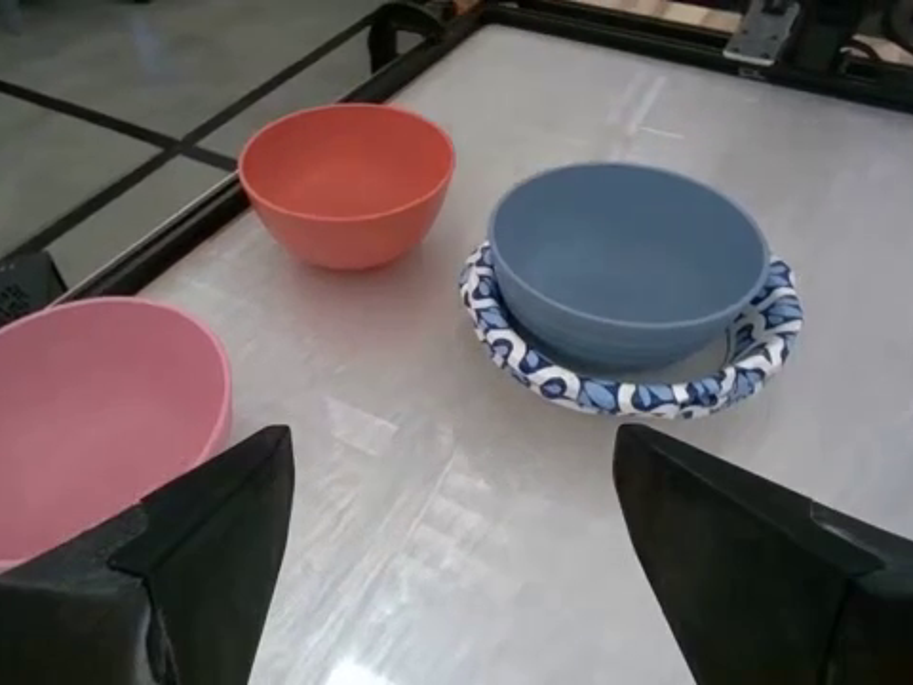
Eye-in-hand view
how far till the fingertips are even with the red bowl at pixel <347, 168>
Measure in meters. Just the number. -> 0.41
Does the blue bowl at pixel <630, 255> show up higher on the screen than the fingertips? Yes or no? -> yes
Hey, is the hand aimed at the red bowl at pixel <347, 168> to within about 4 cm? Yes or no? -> no
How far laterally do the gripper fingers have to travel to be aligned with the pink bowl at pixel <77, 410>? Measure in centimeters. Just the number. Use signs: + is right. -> -19
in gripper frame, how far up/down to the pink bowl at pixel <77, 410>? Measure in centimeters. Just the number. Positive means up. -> -9
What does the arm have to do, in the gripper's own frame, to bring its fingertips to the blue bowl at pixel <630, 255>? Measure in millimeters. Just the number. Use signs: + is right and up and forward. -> (147, -29, 317)
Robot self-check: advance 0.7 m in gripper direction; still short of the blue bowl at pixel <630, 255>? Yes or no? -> no
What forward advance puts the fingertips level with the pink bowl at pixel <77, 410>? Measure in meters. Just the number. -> 0.21
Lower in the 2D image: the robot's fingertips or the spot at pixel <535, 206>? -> the robot's fingertips
